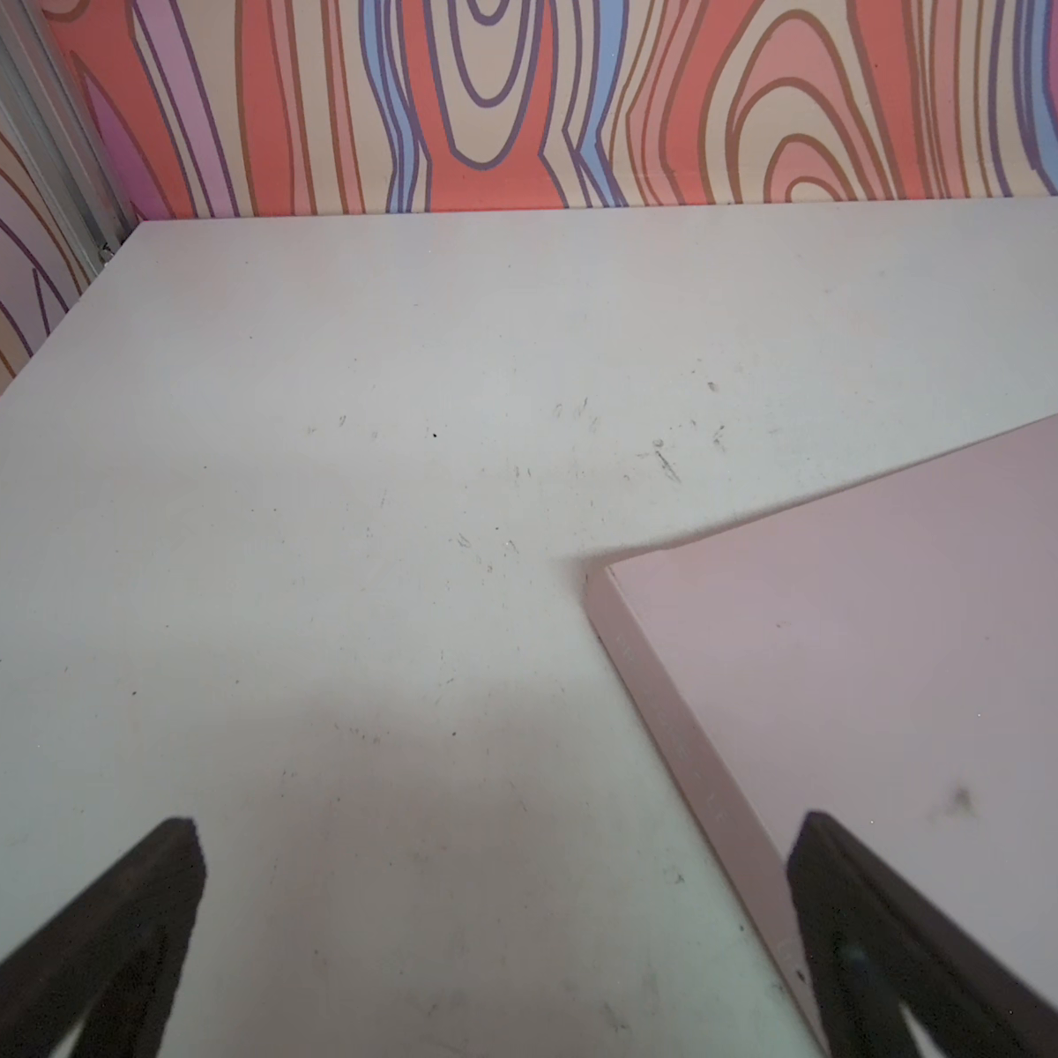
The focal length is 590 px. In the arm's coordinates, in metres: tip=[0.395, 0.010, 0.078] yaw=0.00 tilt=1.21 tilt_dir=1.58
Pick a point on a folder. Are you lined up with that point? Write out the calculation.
Folder: pixel (1009, 686)
Spot straight below the gripper: (491, 942)
Error right in the image ≈ 0.142 m
Error up in the image ≈ 0.050 m
Image right, in the arm's axes = (cos(yaw), sin(yaw)) = (cos(0.00), sin(0.00)) = (1.000, 0.000)
Image up, in the arm's axes = (-sin(yaw), cos(yaw)) = (0.000, 1.000)
Move = error right × image right + error up × image up = 0.142 × (1.000, 0.000) + 0.050 × (0.000, 1.000) = (0.142, 0.050) m
Target = tip + move = (0.395, 0.010) + (0.142, 0.050) = (0.537, 0.060) m
Distance to move = √(0.142² + 0.050²) = 0.151 m
Lined up (within 0.02 m)? 0.151 ≥ 0.02, so no
